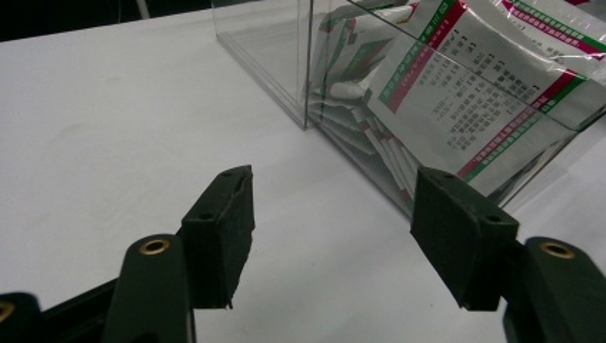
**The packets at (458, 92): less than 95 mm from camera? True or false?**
False

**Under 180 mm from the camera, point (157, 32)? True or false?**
False

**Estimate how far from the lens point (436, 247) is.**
83 mm

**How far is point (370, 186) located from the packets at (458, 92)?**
94 mm

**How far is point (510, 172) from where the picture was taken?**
122 mm

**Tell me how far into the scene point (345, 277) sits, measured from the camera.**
166 mm

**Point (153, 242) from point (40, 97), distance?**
279 mm

